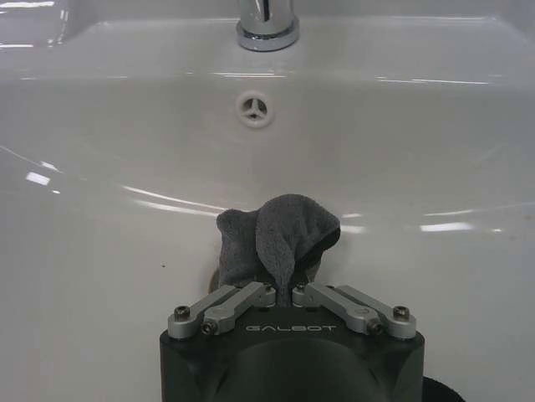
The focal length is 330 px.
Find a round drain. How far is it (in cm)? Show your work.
Location: (255, 113)
Edge pixels: (236, 109), (272, 109)
Size in pixels = 272 - 236 = 36 px
True size ≈ 2.7 cm
Depth = focal length · true size / size in pixels = 330 · 2.7 / 36 = 24.8 cm
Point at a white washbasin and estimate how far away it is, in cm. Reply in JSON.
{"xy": [402, 126], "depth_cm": 22.5}
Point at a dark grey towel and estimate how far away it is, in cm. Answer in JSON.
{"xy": [279, 240], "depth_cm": 18.5}
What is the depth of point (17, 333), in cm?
24.5
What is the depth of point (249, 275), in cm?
18.5
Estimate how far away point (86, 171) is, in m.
0.288
